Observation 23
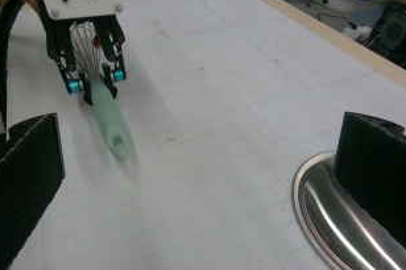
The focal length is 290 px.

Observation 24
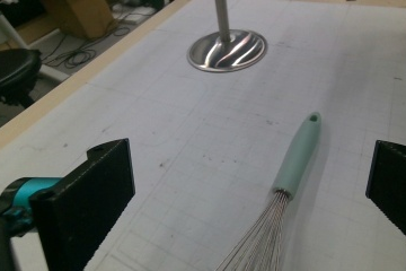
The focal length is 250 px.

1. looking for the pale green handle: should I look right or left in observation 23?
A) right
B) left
B) left
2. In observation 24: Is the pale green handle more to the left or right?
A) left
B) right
B) right
